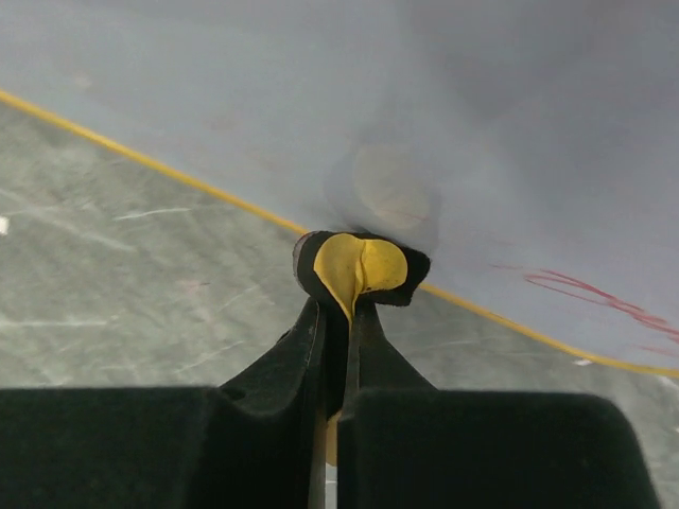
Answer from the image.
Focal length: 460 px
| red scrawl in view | YES |
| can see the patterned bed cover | NO |
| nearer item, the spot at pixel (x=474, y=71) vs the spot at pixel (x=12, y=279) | The spot at pixel (x=474, y=71) |
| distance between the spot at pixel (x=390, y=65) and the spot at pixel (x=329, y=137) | 0.034m |
